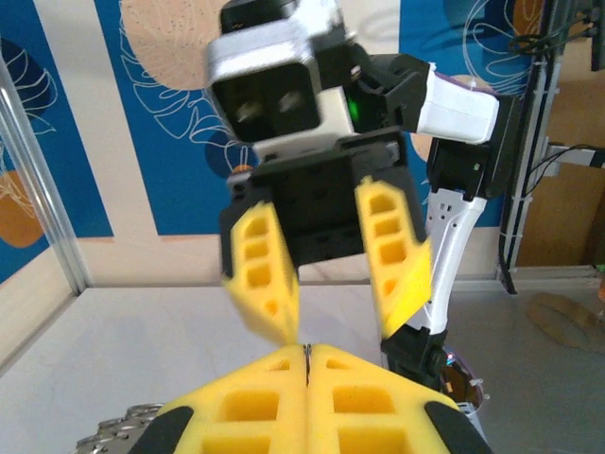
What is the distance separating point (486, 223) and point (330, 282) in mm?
369

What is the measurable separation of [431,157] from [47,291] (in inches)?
34.88

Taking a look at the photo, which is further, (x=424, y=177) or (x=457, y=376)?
(x=424, y=177)

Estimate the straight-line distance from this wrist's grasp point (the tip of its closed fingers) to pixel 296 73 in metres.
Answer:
0.105

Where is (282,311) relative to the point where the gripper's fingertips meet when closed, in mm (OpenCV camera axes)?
(-10, -1, 54)

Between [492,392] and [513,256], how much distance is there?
32.8cm

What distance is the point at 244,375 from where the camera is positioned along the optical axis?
7.5cm

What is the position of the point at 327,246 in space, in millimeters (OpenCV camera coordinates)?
(14, 11, 212)

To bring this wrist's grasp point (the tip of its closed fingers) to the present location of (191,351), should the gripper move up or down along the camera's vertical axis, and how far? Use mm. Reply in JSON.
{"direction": "down", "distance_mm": 206}

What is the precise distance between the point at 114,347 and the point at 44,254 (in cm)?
30.9

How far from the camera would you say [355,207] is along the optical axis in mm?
199

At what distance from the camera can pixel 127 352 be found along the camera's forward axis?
722mm

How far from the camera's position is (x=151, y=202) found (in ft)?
2.757

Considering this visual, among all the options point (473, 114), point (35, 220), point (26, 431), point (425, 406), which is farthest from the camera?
point (35, 220)

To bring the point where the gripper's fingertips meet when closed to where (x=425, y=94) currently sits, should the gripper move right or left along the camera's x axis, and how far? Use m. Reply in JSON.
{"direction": "right", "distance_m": 0.099}

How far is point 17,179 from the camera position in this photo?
0.785 meters

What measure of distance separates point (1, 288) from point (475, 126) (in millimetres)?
897

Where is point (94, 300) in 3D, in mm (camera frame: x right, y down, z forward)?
(-499, 176, 881)

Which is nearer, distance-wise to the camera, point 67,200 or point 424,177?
point 424,177

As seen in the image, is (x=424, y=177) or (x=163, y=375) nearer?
(x=163, y=375)

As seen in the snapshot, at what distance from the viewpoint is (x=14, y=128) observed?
29.83 inches

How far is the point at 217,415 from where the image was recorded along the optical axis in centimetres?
6.3

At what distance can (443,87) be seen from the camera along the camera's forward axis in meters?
0.347

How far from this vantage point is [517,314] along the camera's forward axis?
736mm

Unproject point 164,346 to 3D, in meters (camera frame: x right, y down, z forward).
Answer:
(-0.274, 0.237, 0.730)

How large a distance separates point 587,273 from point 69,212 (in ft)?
3.934

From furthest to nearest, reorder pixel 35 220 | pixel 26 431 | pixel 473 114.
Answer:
1. pixel 35 220
2. pixel 26 431
3. pixel 473 114
